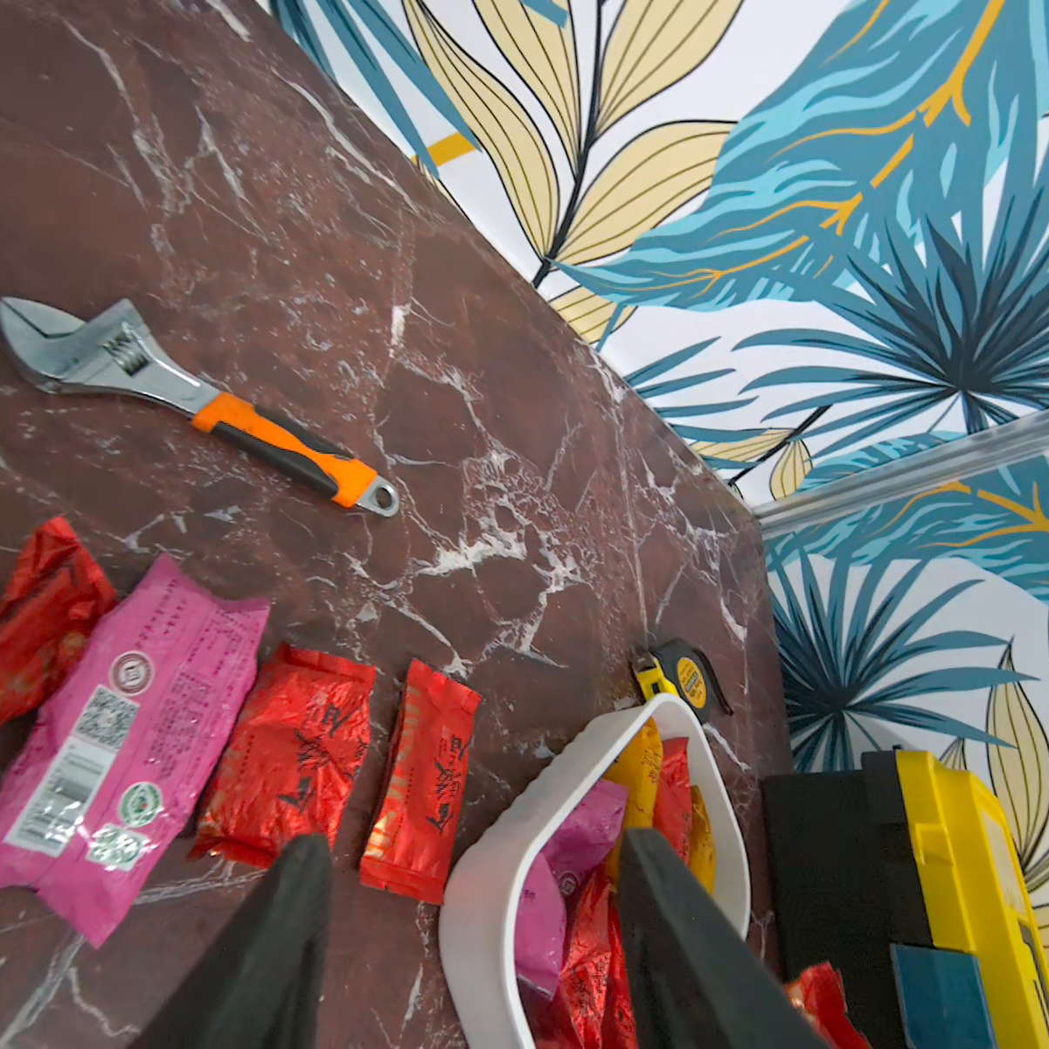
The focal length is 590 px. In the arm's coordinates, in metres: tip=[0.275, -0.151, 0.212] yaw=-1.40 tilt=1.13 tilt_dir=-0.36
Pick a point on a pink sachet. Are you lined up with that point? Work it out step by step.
Pink sachet: pixel (104, 781)
Where the gripper would land if it went straight down: (111, 832)
Offset right in the image ≈ -0.006 m
Offset up in the image ≈ 0.014 m
Image right, in the arm's axes = (cos(yaw), sin(yaw)) = (cos(-1.40), sin(-1.40)) = (0.170, -0.985)
Image up, in the arm's axes = (-sin(yaw), cos(yaw)) = (0.985, 0.170)
Move = offset right × image right + offset up × image up = -0.006 × (0.170, -0.985) + 0.014 × (0.985, 0.170) = (0.013, 0.008) m
Goal = tip + move = (0.275, -0.151) + (0.013, 0.008) = (0.288, -0.143) m
Length of the move = √(0.013² + 0.008²) = 0.015 m
Lined up (within 0.02 m)? 0.015 < 0.02, so yes
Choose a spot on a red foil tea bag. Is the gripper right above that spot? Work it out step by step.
Red foil tea bag: pixel (413, 836)
Where the gripper would land if it went straight down: (111, 832)
Offset right in the image ≈ 0.147 m
Offset up in the image ≈ -0.006 m
Image right, in the arm's axes = (cos(yaw), sin(yaw)) = (cos(-1.40), sin(-1.40)) = (0.170, -0.985)
Image up, in the arm's axes = (-sin(yaw), cos(yaw)) = (0.985, 0.170)
Move = offset right × image right + offset up × image up = 0.147 × (0.170, -0.985) + (-0.006) × (0.985, 0.170) = (0.019, -0.146) m
Goal = tip + move = (0.275, -0.151) + (0.019, -0.146) = (0.294, -0.297) m
Length of the move = √(0.019² + (-0.146)²) = 0.147 m
Lined up (within 0.02 m)? 0.147 ≥ 0.02, so no
